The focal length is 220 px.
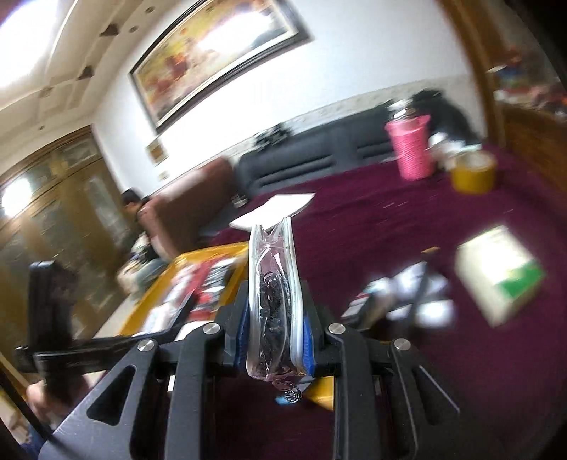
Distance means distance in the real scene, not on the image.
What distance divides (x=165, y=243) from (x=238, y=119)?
3.917ft

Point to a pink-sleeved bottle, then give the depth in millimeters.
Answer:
(411, 145), 393 millimeters

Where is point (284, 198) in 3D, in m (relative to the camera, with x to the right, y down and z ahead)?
(0.033, -0.106, 0.681)

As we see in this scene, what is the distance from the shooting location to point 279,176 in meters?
1.577

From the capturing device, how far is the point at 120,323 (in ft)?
6.271

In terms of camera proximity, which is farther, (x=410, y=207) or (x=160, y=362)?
(x=410, y=207)

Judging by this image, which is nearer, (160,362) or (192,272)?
(160,362)

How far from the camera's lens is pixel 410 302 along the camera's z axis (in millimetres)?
190

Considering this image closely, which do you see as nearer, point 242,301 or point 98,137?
point 242,301

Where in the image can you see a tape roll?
(473,172)

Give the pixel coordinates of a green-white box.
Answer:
[496, 272]

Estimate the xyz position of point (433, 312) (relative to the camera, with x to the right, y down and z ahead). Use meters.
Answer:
(0.157, 0.079, 0.162)

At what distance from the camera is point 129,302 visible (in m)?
2.313

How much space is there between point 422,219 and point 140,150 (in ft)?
9.608

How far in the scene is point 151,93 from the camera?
1.761m

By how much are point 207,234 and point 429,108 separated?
5.784 feet

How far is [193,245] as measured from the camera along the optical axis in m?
1.490

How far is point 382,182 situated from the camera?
19.52 inches

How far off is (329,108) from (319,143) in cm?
35.2

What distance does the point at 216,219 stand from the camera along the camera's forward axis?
1598 millimetres
